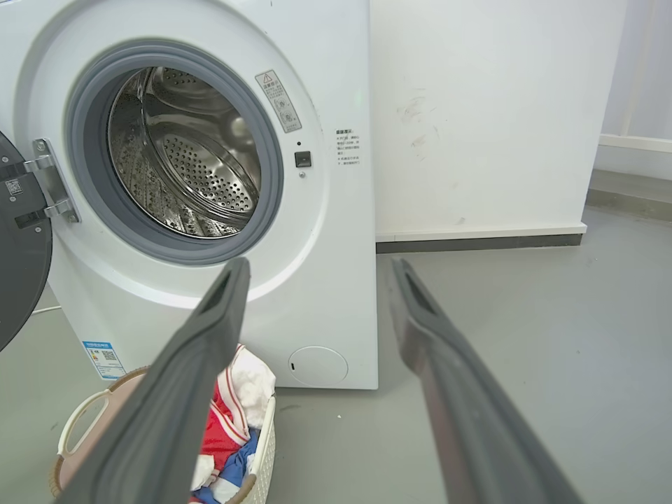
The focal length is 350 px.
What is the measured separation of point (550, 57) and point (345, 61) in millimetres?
769

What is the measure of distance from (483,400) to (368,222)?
0.44 metres

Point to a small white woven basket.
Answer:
(82, 428)

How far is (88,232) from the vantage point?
0.56m

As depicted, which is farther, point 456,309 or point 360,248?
point 456,309

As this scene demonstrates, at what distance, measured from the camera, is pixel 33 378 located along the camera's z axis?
0.79 metres

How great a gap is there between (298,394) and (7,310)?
52.5 centimetres

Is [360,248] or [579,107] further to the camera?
[579,107]

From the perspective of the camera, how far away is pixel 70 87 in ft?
1.50

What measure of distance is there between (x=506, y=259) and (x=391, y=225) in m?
0.36

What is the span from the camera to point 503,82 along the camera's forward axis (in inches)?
36.45

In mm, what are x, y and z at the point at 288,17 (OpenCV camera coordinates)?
(-54, -270, 387)

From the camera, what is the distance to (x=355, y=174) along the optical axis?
46.9cm

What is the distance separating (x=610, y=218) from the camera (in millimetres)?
1276

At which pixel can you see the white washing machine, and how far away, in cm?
[327,293], 56.9 cm

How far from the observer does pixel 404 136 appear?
1015 millimetres

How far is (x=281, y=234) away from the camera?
54.3cm

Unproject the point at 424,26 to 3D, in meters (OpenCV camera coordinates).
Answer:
(0.224, -0.574, 0.877)
